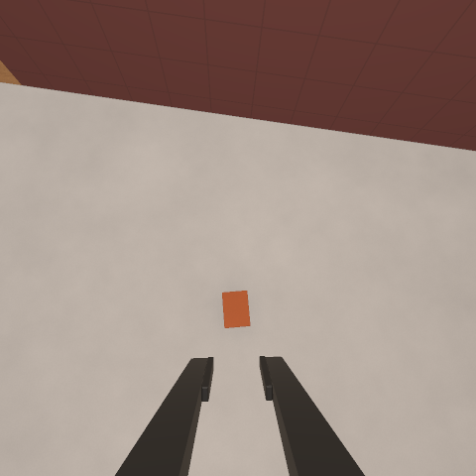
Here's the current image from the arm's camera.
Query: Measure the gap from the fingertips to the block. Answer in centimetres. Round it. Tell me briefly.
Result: About 9 centimetres.
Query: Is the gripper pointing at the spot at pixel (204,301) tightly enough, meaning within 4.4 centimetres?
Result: Yes.
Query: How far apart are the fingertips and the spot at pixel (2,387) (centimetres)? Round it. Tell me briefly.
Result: approx 19 centimetres
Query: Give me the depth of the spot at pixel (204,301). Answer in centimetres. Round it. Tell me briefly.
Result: Maybe 23 centimetres.
